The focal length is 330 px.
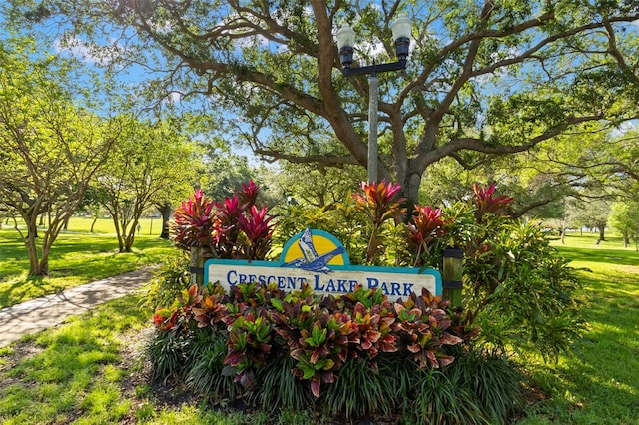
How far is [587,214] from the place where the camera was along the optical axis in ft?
121

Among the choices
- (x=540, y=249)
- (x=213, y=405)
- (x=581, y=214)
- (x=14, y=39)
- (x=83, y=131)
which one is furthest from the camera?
(x=581, y=214)

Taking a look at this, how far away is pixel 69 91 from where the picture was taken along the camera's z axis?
278 inches

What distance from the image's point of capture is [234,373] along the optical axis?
2590 millimetres

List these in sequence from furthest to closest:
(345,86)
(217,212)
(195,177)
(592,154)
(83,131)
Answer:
(195,177)
(592,154)
(345,86)
(83,131)
(217,212)

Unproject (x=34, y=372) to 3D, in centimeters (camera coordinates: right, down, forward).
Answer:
(-274, 154, 314)

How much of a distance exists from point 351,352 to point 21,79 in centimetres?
784

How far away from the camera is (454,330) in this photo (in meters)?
2.66

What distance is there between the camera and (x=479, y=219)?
345 centimetres

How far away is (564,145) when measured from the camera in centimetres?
1120

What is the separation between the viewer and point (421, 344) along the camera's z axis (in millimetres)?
2465

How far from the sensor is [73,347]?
3.73 meters

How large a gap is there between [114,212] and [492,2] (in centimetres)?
1479

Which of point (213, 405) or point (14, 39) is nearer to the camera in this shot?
point (213, 405)

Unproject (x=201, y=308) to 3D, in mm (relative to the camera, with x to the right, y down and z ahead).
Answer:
(-1117, 910, 3088)

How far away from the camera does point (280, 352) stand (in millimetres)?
2699

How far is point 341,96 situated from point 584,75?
5747 millimetres

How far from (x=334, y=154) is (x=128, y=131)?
20.0 feet

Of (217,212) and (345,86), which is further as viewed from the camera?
(345,86)

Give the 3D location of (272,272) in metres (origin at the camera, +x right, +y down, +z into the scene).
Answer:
(-0.49, 0.62, 3.37)

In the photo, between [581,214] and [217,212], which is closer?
[217,212]

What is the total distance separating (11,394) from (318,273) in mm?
2789

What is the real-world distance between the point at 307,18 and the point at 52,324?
7.84m
